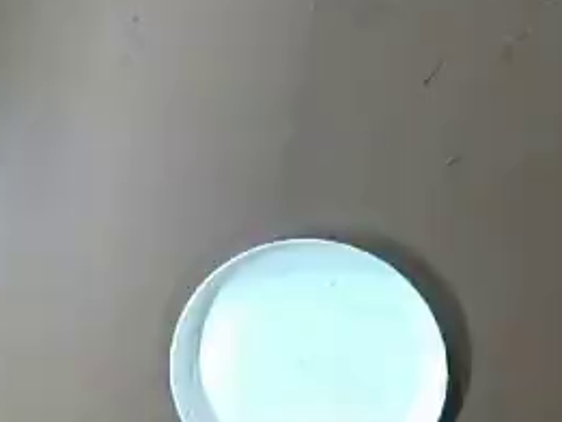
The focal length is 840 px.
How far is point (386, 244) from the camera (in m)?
0.551
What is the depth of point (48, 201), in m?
0.557
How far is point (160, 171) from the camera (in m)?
0.550
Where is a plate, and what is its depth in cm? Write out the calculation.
Location: (304, 336)
Endpoints: (171, 371), (443, 345)
Size in the image = √((443 − 171)² + (371 − 345)²) = 273 px
Real size ≈ 18.2 cm
Depth = focal length × real size ÷ size in the image = 840 × 18.2 ÷ 273 = 56.0 cm
